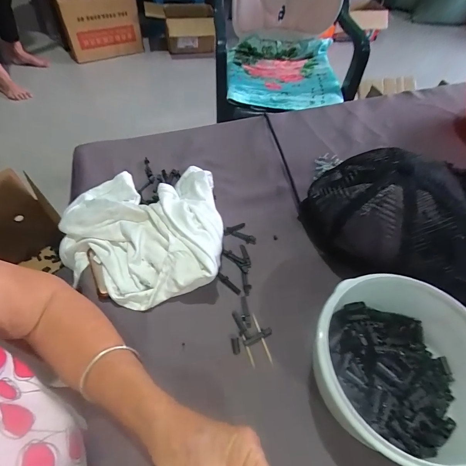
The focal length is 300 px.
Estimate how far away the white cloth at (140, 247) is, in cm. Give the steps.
Endpoints: (58, 228), (223, 228)
True span ≈ 22.0 cm
Span in pixels = 223 − 58 = 165 px
Distance = focal length × true span / span in pixels = 300 × 22.0 / 165 = 40.0 cm
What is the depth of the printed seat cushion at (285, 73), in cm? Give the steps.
Endpoints: (227, 81), (339, 82)
True span ≈ 37.6 cm
Span in pixels = √((339 − 227)² + (82 − 81)²) = 112 px
Distance = focal length × true span / span in pixels = 300 × 37.6 / 112 = 100.7 cm
